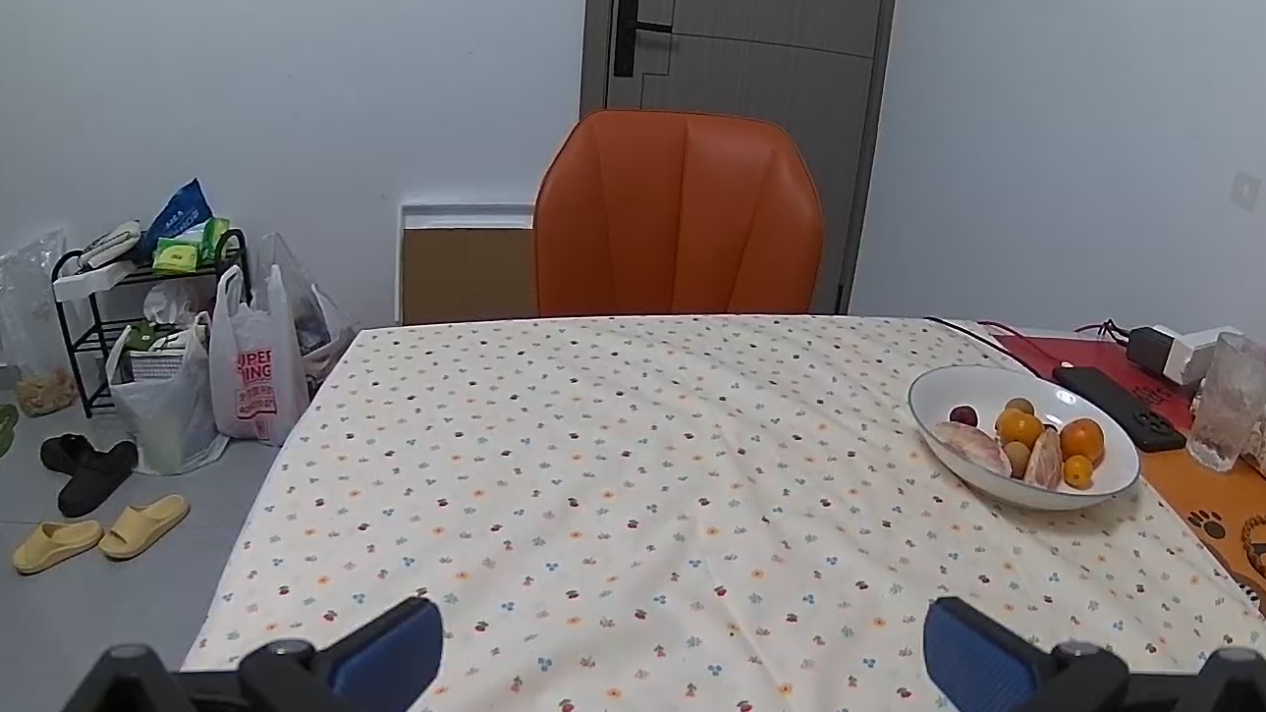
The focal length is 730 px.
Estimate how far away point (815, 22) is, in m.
1.88
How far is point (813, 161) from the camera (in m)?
2.11
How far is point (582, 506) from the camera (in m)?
0.49
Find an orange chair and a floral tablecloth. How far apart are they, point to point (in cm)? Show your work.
Orange chair: at (682, 232), depth ≈ 124.7 cm
Floral tablecloth: at (657, 482), depth ≈ 51.9 cm
Offset across the image ≈ 38.3 cm
Depth offset = 124.7 − 51.9 = 72.8 cm
Distance = √(offset across the image² + depth offset²) = √(38.3² + 72.8²) = 82.3 cm
